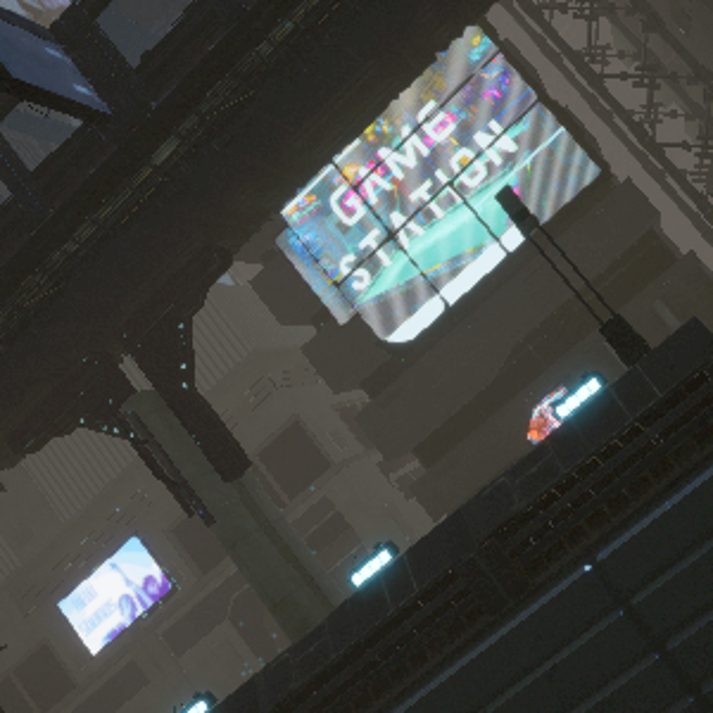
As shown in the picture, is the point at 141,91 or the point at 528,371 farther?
the point at 528,371

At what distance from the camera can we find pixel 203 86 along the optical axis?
16265 mm

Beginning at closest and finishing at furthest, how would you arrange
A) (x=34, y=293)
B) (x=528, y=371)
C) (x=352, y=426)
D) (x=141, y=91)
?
(x=141, y=91), (x=34, y=293), (x=528, y=371), (x=352, y=426)

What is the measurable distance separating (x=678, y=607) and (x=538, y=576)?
2.60 metres

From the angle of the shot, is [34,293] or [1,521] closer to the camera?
[34,293]

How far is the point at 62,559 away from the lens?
36.9 m

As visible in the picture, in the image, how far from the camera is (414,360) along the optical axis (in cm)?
2675

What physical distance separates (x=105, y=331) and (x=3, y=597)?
2257 centimetres

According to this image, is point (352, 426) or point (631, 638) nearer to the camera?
point (631, 638)

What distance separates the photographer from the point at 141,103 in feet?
55.1

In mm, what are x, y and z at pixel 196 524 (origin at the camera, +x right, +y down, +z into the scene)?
(-6364, 7090, 34409)

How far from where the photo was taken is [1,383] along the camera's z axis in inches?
794

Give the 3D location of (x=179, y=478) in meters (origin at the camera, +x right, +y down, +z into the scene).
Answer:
(-3.96, 2.90, 19.36)

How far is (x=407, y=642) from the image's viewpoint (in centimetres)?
1514

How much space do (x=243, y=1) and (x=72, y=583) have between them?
94.1 ft

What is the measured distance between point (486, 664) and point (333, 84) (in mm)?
12618

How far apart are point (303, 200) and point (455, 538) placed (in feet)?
49.1

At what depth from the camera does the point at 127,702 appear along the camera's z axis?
3593cm

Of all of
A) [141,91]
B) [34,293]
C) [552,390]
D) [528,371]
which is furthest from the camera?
[528,371]

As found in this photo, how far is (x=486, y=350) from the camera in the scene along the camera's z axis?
24.3m

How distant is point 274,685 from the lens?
645 inches

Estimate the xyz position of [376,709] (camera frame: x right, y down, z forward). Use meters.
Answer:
(0.52, 6.85, 15.06)

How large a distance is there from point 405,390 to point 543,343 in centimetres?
488
